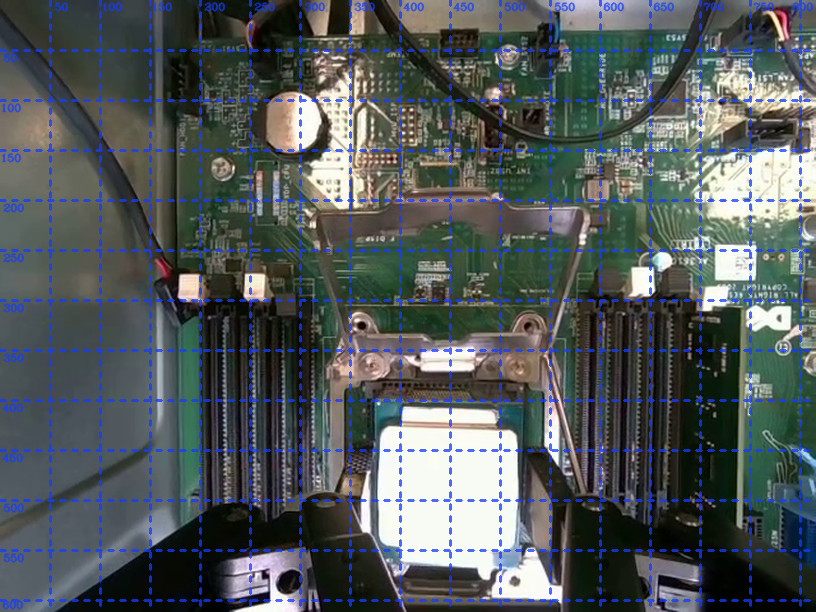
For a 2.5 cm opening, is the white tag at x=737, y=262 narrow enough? Yes.
